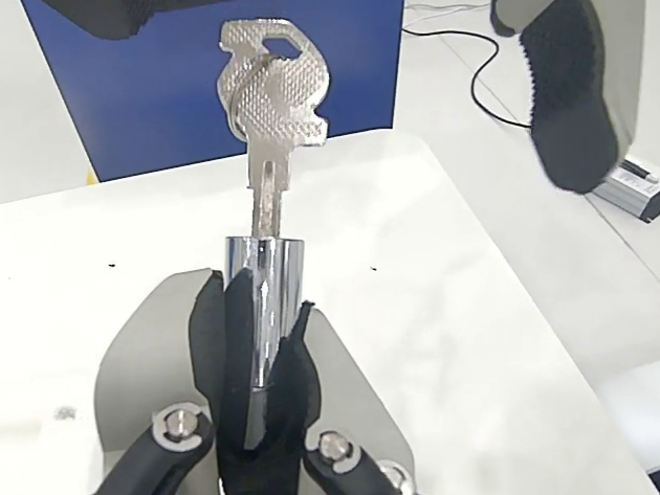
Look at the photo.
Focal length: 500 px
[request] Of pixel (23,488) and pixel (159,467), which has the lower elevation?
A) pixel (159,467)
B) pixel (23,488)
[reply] B
